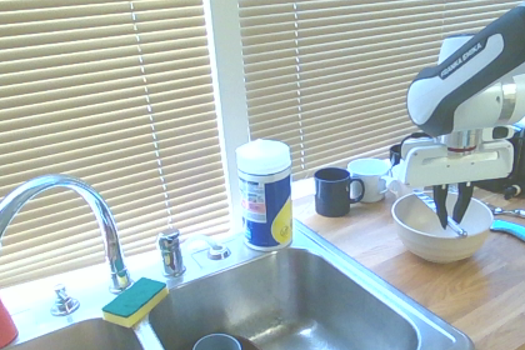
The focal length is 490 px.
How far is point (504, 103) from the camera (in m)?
0.687
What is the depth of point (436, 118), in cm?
67.6
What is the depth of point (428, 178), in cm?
85.4
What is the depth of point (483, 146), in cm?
83.3
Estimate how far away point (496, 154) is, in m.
0.855
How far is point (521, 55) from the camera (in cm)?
53.4
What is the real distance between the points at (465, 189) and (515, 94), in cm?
23.8
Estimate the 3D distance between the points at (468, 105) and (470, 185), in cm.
24.6
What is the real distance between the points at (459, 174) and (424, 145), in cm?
8.7
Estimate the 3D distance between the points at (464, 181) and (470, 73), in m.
0.320
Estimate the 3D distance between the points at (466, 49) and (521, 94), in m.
0.145
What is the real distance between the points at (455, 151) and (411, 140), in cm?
7.4
